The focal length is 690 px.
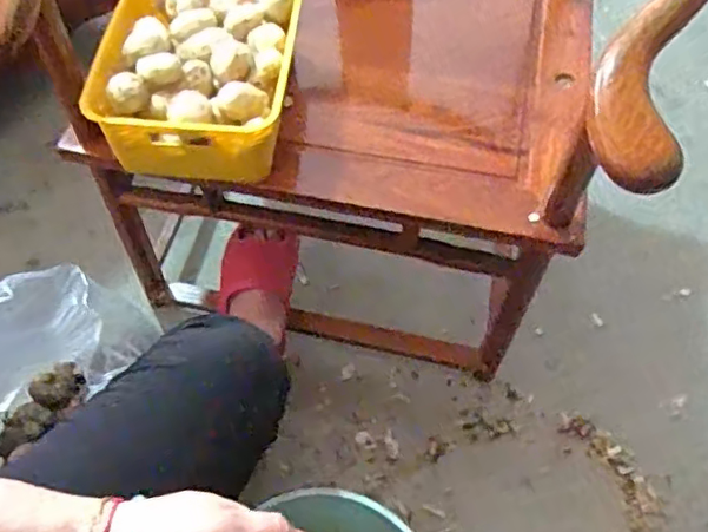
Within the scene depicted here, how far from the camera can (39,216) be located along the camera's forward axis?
123.1 cm

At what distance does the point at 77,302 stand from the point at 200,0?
0.368 metres

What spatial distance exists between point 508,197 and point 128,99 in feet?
1.288

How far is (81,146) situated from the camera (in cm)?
74.5

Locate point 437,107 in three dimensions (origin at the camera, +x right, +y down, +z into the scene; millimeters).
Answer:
(93, -183, 797)

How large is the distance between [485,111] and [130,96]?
0.393 metres

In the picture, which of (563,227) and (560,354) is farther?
(560,354)

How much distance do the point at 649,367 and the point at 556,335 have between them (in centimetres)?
13.2

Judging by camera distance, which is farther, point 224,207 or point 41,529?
point 224,207

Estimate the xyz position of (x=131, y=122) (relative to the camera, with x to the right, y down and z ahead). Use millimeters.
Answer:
(-215, -139, 637)

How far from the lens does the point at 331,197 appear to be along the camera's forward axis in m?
0.711

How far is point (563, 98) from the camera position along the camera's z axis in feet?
2.597

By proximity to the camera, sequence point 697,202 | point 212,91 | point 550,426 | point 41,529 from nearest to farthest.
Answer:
1. point 41,529
2. point 212,91
3. point 550,426
4. point 697,202

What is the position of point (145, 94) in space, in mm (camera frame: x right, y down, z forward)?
(-210, -172, 665)

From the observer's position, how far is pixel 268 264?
1.004 metres

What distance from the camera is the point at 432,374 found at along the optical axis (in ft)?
3.375

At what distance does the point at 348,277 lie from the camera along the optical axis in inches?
42.57

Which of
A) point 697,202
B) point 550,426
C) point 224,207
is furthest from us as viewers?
point 697,202

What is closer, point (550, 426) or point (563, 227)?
point (563, 227)

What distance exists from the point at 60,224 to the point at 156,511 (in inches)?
39.53

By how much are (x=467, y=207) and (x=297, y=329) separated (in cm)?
40.3

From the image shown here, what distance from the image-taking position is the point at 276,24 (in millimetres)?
709

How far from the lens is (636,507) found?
955 mm
